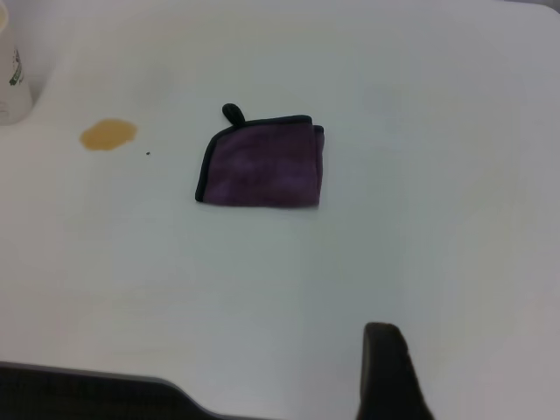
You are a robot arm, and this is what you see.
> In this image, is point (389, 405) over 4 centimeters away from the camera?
yep
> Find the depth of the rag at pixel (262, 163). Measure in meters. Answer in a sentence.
The camera sees the rag at pixel (262, 163) at a depth of 0.575 meters.
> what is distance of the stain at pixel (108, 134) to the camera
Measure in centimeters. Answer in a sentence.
In camera coordinates, the stain at pixel (108, 134) has a depth of 61.0 centimeters.
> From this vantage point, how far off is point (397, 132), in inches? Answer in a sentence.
The distance between the lens and point (397, 132) is 24.3 inches.
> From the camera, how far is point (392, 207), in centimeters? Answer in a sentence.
The camera sees point (392, 207) at a depth of 56.2 centimeters.
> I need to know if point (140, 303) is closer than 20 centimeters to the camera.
nope
